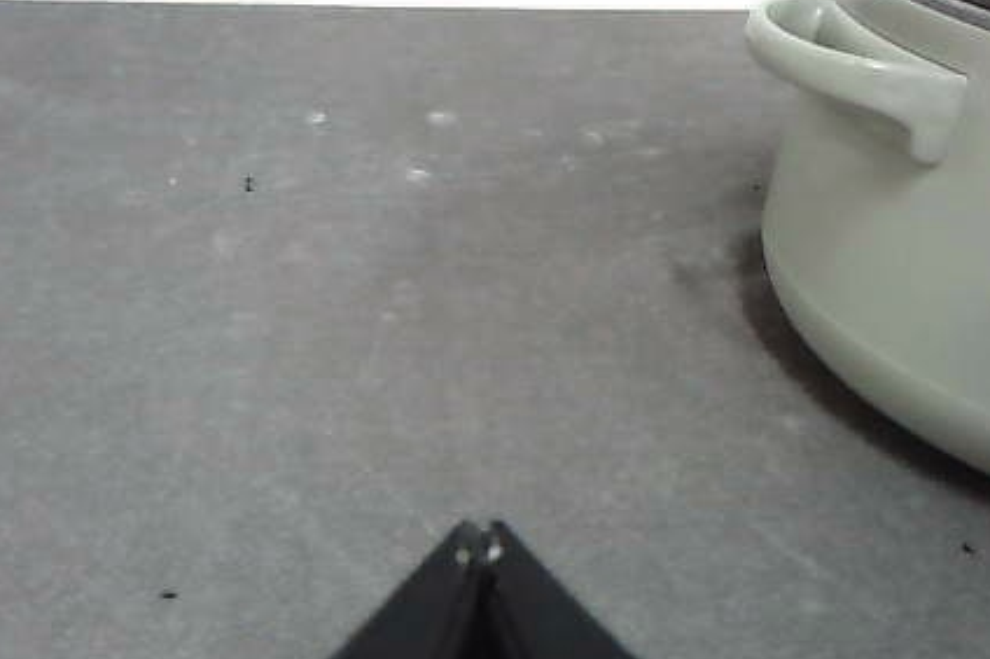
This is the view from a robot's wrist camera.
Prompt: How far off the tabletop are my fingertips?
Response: 11.3 cm.

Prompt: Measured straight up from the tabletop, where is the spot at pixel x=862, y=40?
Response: 11.9 cm.

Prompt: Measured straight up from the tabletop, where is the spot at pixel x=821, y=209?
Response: 6.7 cm.

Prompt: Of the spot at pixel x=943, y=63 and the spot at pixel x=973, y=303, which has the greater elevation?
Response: The spot at pixel x=943, y=63.

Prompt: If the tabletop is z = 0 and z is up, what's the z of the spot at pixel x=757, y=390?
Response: 0.0 cm.

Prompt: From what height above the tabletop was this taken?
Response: 20.9 cm.

